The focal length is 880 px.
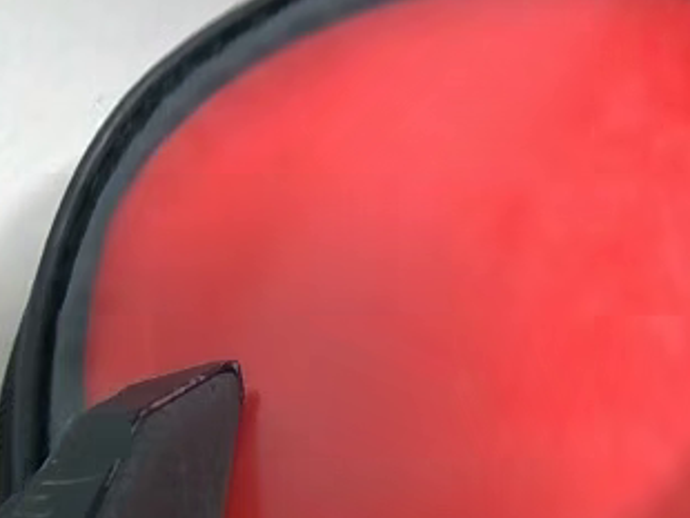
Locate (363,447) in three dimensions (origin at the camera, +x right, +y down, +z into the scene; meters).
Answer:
(0.002, 0.022, 0.103)

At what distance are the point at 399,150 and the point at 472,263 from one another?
0.86 inches

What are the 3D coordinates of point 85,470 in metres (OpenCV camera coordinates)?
(-0.021, 0.017, 0.074)

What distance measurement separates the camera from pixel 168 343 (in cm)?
11.0

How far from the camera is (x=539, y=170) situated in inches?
4.99

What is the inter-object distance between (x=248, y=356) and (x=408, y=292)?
0.022 meters

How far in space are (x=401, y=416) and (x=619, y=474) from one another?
0.027m

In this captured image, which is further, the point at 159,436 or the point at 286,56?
the point at 286,56

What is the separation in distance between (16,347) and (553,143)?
7.9 centimetres

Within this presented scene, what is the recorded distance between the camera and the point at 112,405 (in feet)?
0.280

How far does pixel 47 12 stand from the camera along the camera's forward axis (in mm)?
168

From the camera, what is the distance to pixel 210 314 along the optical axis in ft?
0.370

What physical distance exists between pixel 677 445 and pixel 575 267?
0.092 feet

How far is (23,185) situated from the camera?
0.143 m

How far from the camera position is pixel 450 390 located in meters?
0.107

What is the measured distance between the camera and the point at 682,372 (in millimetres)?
106

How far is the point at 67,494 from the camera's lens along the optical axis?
71 millimetres

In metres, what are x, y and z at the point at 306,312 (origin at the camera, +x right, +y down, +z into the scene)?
(-0.005, 0.007, 0.114)
